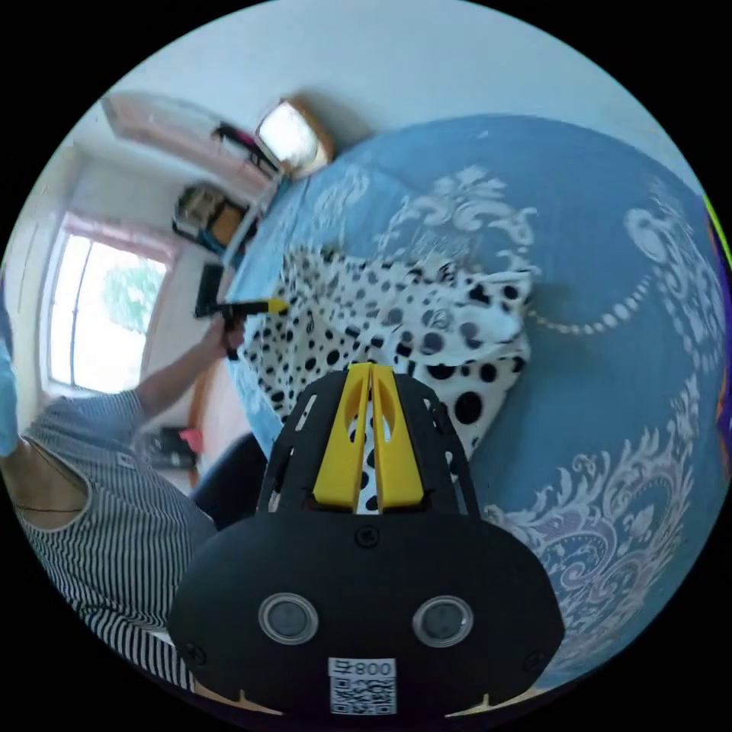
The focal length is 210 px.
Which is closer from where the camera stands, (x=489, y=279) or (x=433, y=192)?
(x=489, y=279)

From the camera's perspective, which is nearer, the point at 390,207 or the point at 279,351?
the point at 390,207

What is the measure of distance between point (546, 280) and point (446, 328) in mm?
152

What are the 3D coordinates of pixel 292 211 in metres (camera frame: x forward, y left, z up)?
(0.732, 0.332, 0.694)

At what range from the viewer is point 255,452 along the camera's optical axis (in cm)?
51.3

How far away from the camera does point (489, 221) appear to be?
25.3 cm

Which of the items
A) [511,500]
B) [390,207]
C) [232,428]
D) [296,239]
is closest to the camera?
[511,500]

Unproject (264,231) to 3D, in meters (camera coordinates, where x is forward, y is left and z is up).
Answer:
(0.883, 0.538, 0.728)

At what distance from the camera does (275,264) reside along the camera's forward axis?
68.0 centimetres

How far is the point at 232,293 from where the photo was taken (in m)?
0.947

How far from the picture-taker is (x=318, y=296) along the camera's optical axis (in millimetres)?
454

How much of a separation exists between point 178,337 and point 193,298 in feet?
2.357

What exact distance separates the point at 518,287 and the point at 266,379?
1.764ft

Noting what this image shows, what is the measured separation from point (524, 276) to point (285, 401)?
48.1 centimetres

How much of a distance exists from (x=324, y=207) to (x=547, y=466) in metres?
0.831

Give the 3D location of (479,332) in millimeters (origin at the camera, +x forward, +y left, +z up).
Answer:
(226, -127, 46)

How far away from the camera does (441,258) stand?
0.910 feet

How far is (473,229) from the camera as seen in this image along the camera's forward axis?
0.269 m

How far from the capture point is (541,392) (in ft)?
0.630

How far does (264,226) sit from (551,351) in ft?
4.268

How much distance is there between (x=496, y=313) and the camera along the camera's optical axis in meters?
0.216

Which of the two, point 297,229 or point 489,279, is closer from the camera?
point 489,279

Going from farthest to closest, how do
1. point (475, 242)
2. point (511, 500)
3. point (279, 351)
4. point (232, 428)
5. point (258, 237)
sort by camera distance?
point (232, 428) → point (258, 237) → point (279, 351) → point (475, 242) → point (511, 500)
